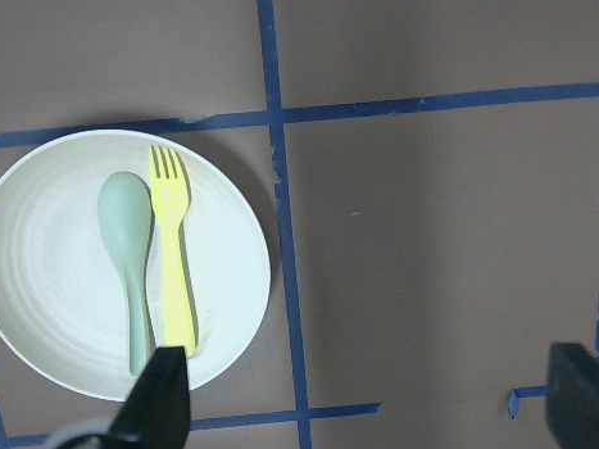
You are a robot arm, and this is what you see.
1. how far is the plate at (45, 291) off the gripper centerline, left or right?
I need to move sideways to line up with the plate at (45, 291), and the move is 22.1 cm to the left.
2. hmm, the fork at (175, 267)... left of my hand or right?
Relative to the end effector, the fork at (175, 267) falls on the left.
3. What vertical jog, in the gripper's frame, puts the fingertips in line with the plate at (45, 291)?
The TCP, moving up or down in the gripper's frame to center on the plate at (45, 291), needs to go 7.6 cm down.
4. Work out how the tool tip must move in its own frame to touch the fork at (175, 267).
The hand-frame displacement from the fingertips to the fork at (175, 267) is 12.2 cm to the left, 5.3 cm down and 25.6 cm forward.
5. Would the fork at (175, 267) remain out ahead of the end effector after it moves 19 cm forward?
yes
